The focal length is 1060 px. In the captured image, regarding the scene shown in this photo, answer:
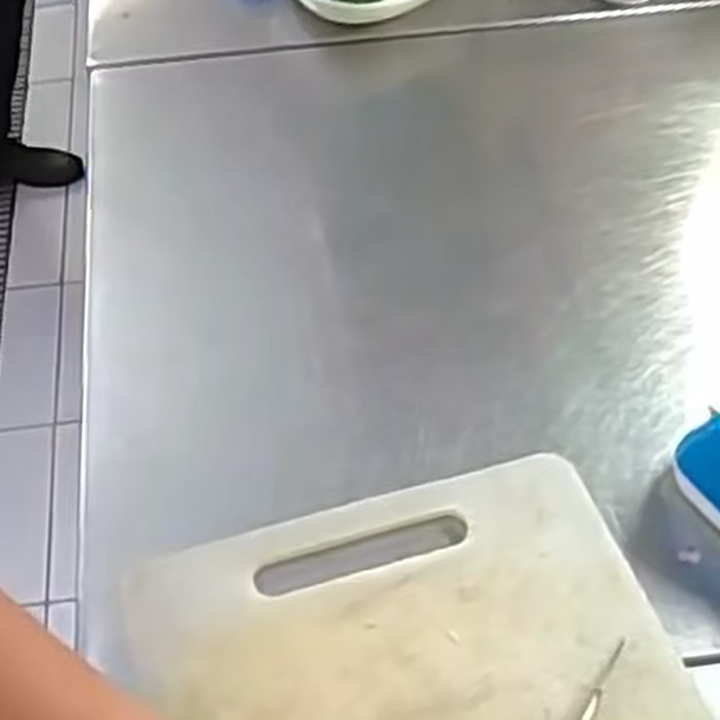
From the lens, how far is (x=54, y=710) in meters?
0.430

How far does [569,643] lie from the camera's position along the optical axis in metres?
0.560

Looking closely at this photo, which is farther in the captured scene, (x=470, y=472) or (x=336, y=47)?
(x=336, y=47)

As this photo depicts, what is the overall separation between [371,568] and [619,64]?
0.503m

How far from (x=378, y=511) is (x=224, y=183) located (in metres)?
0.301

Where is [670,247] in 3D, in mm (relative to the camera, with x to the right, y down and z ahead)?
(212, -79, 740)

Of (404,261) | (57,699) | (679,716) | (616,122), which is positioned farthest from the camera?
(616,122)

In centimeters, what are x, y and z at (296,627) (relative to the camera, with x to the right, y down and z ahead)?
(-3.4, 13.6, 56.1)

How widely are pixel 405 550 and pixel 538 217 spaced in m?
0.280

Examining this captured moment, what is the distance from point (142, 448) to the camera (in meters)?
0.661

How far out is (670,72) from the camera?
0.865 meters

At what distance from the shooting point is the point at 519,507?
1.991 feet

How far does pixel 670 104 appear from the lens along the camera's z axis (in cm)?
83.6

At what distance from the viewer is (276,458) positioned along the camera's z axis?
656mm

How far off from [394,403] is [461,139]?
24.6cm

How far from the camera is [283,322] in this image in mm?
710

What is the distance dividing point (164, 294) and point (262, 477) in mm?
152

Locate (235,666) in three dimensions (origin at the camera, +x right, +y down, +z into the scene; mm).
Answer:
(-64, 153, 550)

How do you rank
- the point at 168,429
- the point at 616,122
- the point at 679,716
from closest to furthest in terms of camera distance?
the point at 679,716
the point at 168,429
the point at 616,122

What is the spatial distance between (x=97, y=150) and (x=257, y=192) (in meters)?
0.136

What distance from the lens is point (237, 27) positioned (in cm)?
90.1

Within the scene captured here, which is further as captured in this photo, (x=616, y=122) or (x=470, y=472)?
(x=616, y=122)

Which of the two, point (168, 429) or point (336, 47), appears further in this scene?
point (336, 47)
